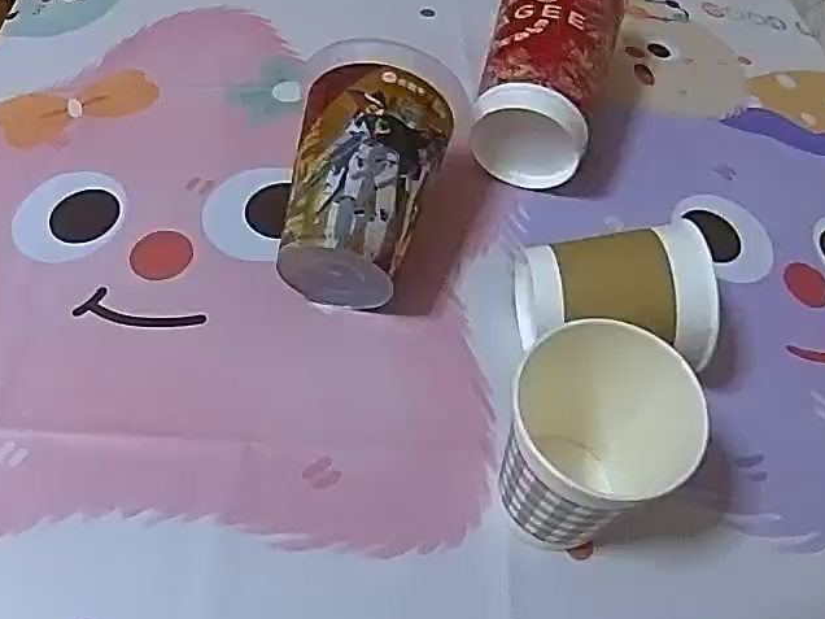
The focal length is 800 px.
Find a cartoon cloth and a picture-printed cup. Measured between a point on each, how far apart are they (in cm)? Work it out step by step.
Cartoon cloth: pixel (158, 592), depth ≈ 32.5 cm
Picture-printed cup: pixel (359, 183), depth ≈ 35.5 cm
Difference in the image plane ≈ 19.9 cm
Depth difference = 35.5 - 32.5 = 3.0 cm
Total distance = √(difference in the image plane² + depth difference²) = √(19.9² + 3.0²) = 20.1 cm
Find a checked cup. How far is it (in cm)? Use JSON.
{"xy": [599, 430], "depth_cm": 32.9}
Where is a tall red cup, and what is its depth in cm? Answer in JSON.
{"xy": [548, 60], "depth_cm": 40.2}
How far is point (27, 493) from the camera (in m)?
0.346
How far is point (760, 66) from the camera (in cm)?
52.7
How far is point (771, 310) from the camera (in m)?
0.404
